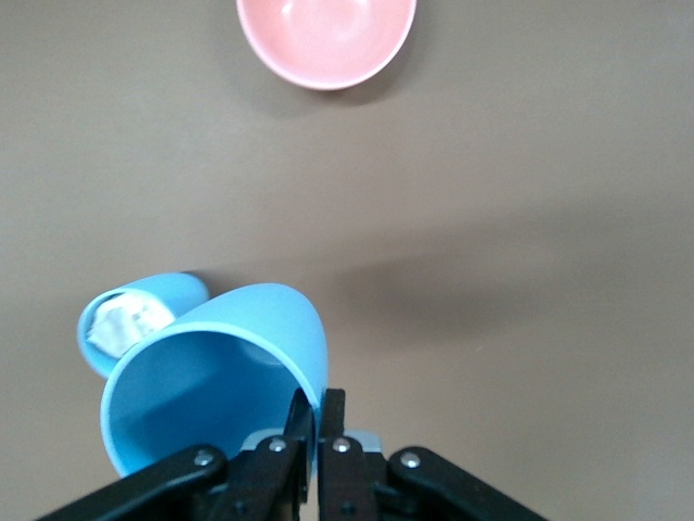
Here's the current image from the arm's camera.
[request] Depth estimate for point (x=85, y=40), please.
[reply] Its depth is about 36.9 centimeters.
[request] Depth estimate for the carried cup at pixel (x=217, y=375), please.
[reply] Its depth is about 21.8 centimeters.
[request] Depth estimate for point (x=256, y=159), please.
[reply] Its depth is about 39.2 centimeters.
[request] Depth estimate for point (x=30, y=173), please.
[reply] Its depth is about 39.2 centimeters.
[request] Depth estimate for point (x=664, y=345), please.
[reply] Its depth is about 43.3 centimeters.
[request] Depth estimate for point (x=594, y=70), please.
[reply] Its depth is about 37.7 centimeters.
